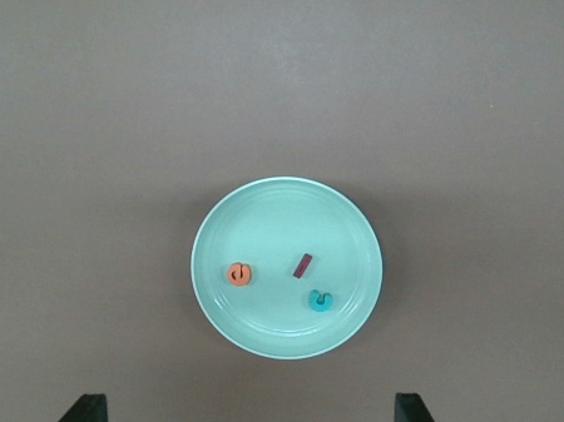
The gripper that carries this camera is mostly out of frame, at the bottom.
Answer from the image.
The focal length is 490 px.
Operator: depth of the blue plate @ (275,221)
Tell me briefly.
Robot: Around 51.2 cm.
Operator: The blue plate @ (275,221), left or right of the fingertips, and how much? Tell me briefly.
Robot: Roughly 0.1 cm right for the blue plate @ (275,221).
